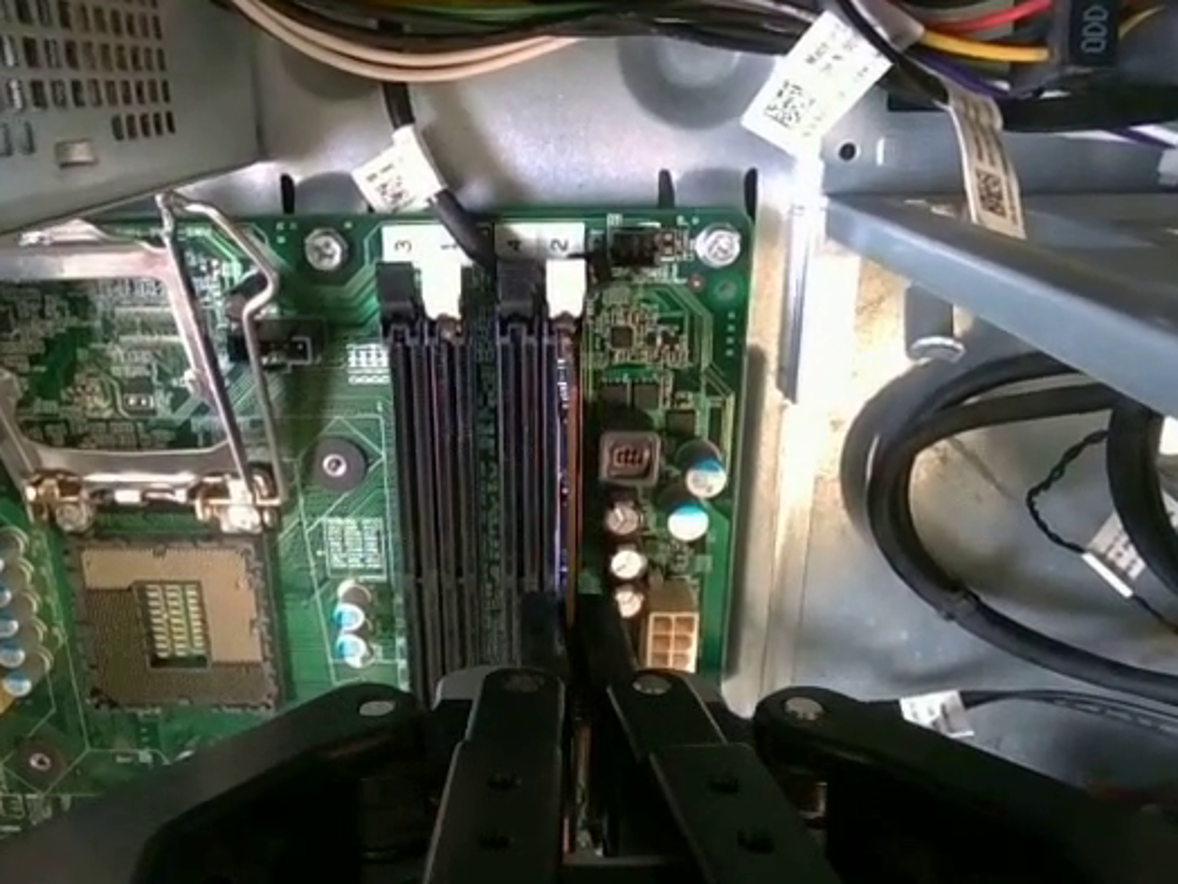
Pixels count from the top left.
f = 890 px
1. How about the CPU socket located at (x=169, y=626), does it exceed 1in across?
yes
2. Camera distance of the CPU socket located at (x=169, y=626), in inches? Number only.
7.5
